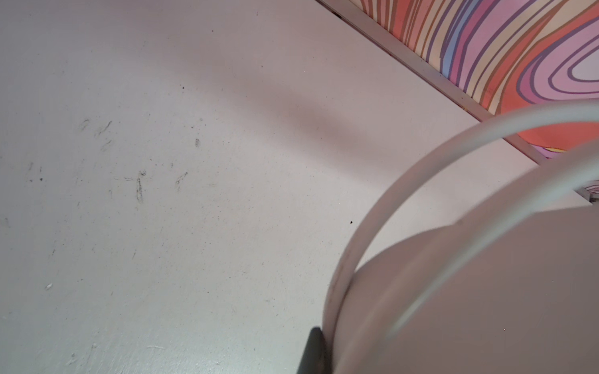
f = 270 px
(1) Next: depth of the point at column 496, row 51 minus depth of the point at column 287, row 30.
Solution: The point at column 496, row 51 sits 43 millimeters further back.
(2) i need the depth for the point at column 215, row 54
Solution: Approximately 235 millimeters.
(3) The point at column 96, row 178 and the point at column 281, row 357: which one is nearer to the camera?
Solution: Looks like the point at column 96, row 178.
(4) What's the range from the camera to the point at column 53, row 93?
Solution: The camera is 198 millimeters from the point at column 53, row 93.
